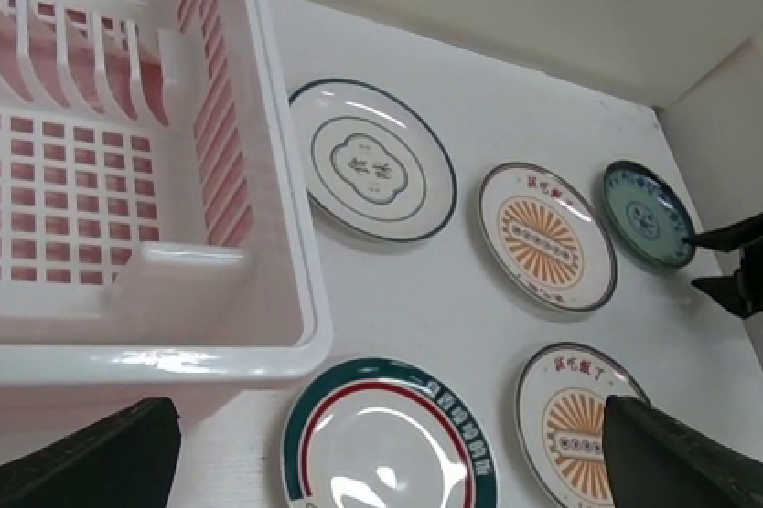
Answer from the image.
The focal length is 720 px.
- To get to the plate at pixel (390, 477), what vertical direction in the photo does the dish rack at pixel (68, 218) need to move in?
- down
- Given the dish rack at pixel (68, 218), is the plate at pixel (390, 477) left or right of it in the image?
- right
